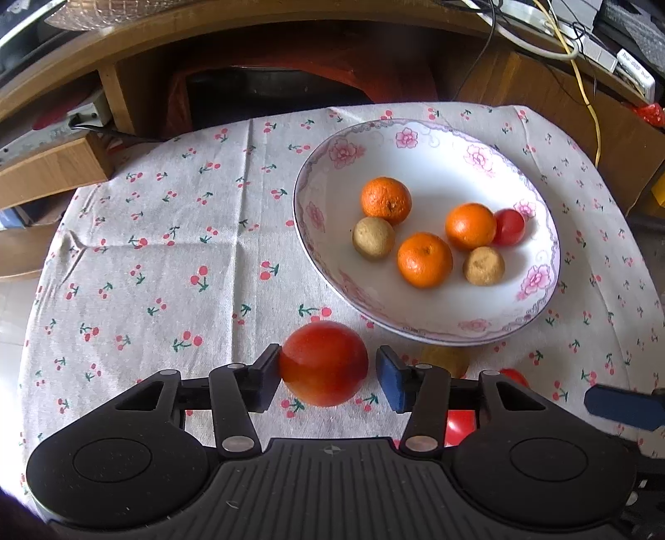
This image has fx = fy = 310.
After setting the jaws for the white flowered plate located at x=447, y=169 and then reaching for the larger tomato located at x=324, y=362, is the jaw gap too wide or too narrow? too wide
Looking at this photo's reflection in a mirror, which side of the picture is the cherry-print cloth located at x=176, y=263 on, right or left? right
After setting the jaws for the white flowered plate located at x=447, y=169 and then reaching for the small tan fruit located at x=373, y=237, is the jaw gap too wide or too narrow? too wide
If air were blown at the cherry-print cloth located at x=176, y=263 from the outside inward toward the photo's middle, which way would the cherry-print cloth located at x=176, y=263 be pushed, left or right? right
